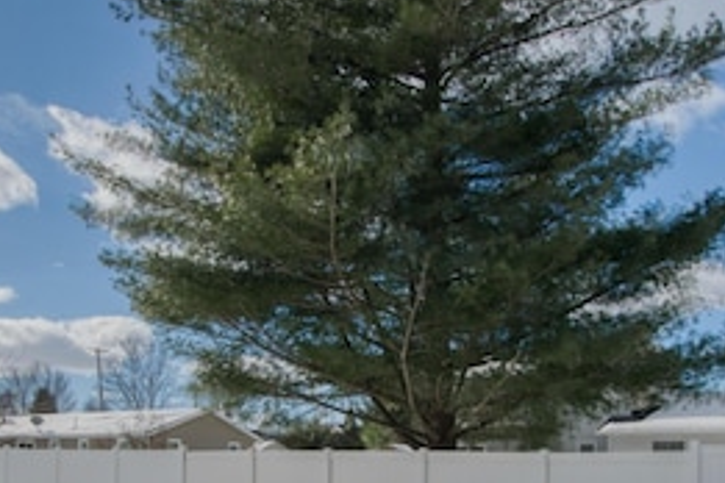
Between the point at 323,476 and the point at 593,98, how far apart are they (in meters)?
6.38

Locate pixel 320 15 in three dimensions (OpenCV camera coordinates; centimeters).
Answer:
(-58, -291, 1259)

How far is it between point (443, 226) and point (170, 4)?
15.0ft

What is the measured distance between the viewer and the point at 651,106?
12513mm

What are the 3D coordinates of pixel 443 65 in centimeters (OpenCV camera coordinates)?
(103, -227, 1267)

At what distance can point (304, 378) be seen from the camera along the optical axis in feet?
42.4

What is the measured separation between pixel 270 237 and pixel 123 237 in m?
3.38

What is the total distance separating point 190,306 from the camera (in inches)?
452

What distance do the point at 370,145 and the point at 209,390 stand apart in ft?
14.9

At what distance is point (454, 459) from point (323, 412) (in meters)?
2.48

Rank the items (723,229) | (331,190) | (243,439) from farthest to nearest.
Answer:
1. (243,439)
2. (723,229)
3. (331,190)

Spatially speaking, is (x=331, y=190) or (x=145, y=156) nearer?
(x=331, y=190)

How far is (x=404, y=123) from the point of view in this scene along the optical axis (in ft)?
39.0

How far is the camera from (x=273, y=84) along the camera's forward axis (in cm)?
1164

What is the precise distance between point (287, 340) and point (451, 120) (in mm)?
3506

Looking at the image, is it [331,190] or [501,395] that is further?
[501,395]

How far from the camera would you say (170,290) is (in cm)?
1146

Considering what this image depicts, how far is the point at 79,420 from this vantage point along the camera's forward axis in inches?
1424

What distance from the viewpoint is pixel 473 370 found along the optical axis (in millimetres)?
12486

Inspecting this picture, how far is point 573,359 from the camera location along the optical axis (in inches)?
431

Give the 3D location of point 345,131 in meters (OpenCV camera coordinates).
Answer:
(-0.20, -1.15, 10.18)

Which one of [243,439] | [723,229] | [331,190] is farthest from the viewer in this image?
[243,439]
